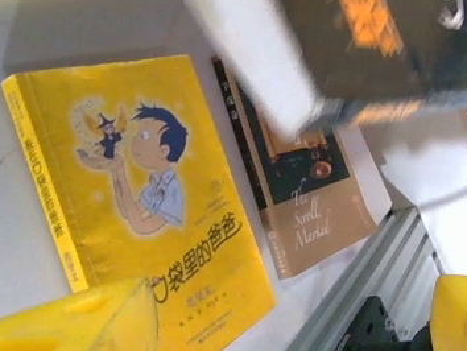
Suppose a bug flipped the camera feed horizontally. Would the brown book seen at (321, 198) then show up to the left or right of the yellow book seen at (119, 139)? left
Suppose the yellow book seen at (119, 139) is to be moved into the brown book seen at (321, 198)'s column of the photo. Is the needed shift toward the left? no
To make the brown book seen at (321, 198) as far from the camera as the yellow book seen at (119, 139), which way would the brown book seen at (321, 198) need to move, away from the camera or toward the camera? toward the camera
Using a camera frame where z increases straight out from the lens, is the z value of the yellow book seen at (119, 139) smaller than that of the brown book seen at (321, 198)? yes
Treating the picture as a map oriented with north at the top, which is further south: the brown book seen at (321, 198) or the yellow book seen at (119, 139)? the brown book
